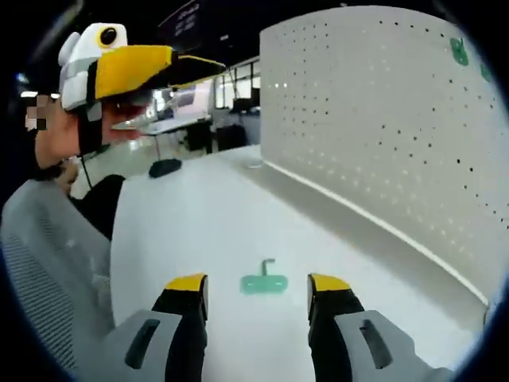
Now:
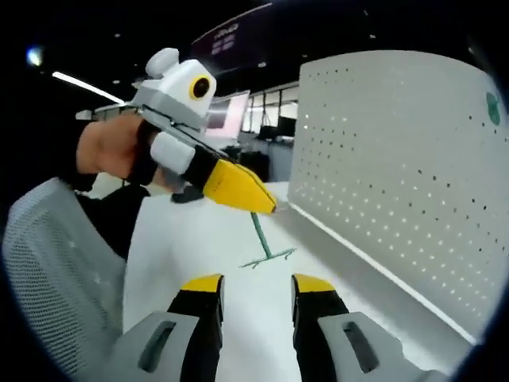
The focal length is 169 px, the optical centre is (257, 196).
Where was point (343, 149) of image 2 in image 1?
[310, 101]
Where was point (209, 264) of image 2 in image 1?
[191, 228]
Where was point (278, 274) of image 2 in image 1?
[260, 227]
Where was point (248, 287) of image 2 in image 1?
[231, 243]
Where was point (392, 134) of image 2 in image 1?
[357, 81]
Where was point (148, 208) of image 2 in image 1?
[128, 188]
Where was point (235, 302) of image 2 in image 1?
[219, 259]
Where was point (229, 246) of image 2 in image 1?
[209, 208]
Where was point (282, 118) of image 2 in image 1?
[255, 89]
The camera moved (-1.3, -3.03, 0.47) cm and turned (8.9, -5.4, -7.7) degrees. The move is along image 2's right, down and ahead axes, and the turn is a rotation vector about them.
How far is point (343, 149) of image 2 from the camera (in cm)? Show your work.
Match in image 1: (310, 101)
Lens distortion: too large to triangulate
Depth ≈ 27.0 cm
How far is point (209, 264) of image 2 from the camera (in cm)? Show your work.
Match in image 1: (191, 228)
Lens distortion: too large to triangulate
Depth ≈ 23.1 cm
